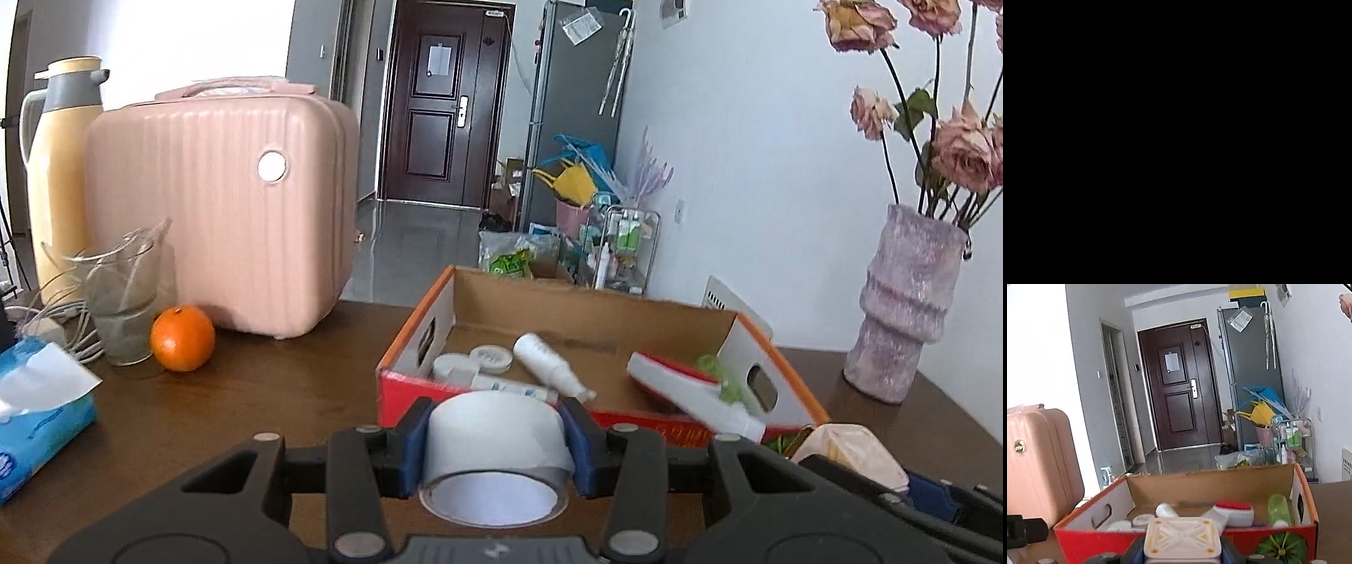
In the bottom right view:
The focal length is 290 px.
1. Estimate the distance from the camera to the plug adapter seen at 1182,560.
0.11 m.
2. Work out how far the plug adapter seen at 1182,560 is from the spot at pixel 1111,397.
3.63 m.
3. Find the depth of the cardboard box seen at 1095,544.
0.32 m.
